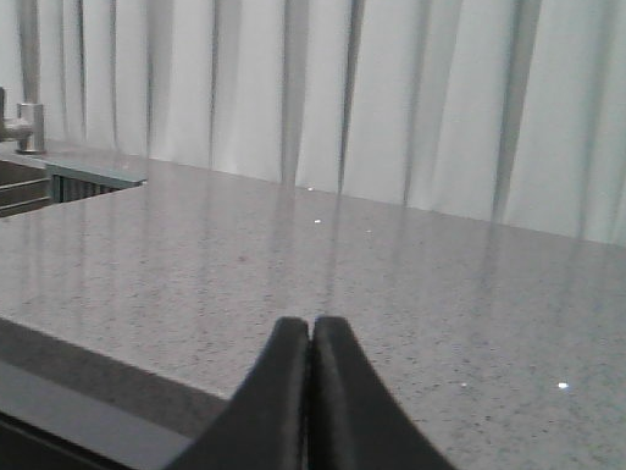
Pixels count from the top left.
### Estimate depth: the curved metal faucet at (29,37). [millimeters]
1038 mm

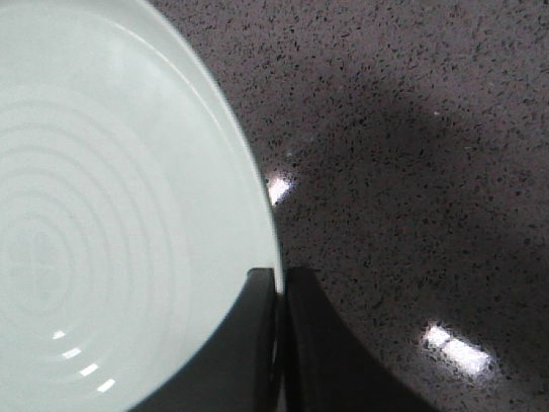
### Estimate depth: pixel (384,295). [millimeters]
266 mm

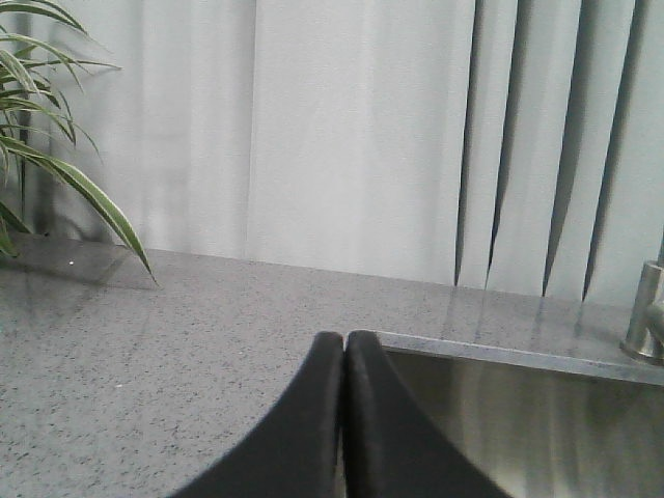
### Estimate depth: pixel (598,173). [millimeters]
606 mm

